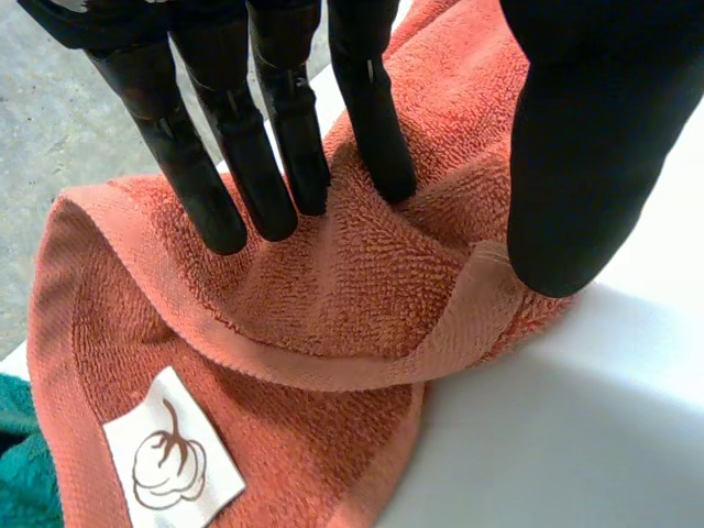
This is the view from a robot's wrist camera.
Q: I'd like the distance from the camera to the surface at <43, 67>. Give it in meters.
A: 0.505
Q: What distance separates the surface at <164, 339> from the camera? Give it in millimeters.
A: 160
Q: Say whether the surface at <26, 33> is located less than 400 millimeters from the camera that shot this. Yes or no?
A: no
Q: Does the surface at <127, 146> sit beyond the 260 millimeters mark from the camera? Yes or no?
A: yes
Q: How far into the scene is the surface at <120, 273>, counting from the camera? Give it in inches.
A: 6.3
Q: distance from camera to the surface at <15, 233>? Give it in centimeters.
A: 51.8
